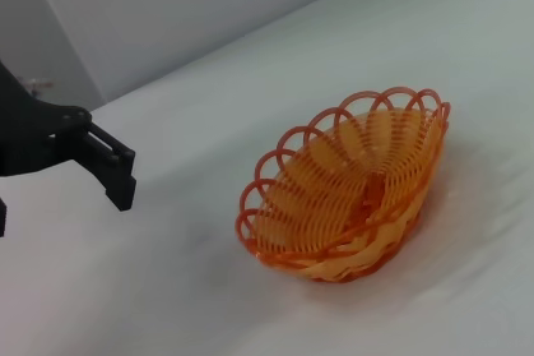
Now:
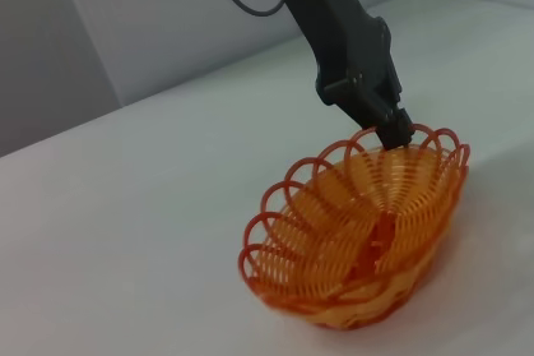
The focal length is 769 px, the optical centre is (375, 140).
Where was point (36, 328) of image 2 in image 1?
[40, 313]
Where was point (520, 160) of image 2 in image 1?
[497, 116]
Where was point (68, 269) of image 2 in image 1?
[66, 257]
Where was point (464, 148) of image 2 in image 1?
[445, 106]
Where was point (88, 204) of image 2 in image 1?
[80, 195]
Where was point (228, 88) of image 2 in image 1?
[209, 76]
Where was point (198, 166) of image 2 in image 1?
[185, 150]
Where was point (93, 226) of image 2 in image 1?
[87, 215]
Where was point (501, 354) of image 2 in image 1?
[488, 291]
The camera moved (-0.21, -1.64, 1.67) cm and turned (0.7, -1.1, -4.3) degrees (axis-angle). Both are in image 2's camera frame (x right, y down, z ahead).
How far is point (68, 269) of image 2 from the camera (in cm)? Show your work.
In image 1: (66, 257)
Lens distortion: small
Corrected for the turn = (66, 257) rotated by (-0.7, 1.1, 4.3) degrees = (74, 243)
Disparity in y = 243 - 269 = -26 px
Pixels from centre = 243 - 140 = 103 px
Depth = (focal length * move down - pixels from centre * move ahead) / disparity = (769 * (-1.64) - 103 * 1.67) / (-26) = (-1261.16 - 172.01) / (-26) = -1433.17 / (-26) = 55.1 cm
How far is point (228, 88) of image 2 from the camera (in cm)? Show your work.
In image 1: (209, 76)
Lens distortion: small
Corrected for the turn = (209, 76) rotated by (-0.7, 1.1, 4.3) degrees = (229, 74)
Disparity in y = 74 - 88 = -14 px
Pixels from centre = 74 - 140 = -66 px
Depth = (focal length * move down - pixels from centre * move ahead) / disparity = (769 * (-1.64) - (-66) * 1.67) / (-14) = (-1261.16 - (-110.22)) / (-14) = -1150.94 / (-14) = 82.2 cm
